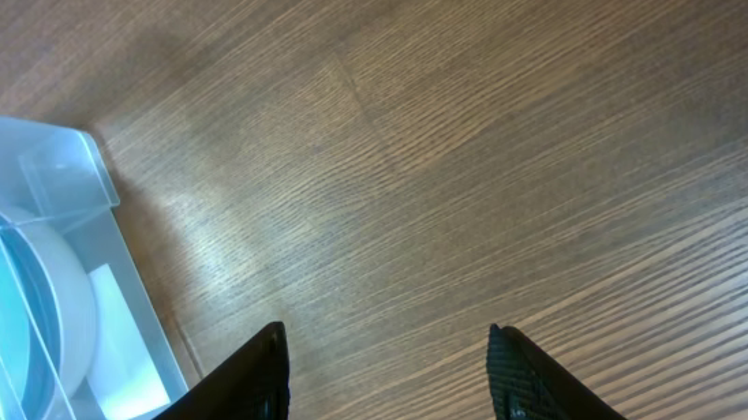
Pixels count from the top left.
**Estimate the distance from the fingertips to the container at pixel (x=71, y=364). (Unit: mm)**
Around 327 millimetres to the container at pixel (x=71, y=364).

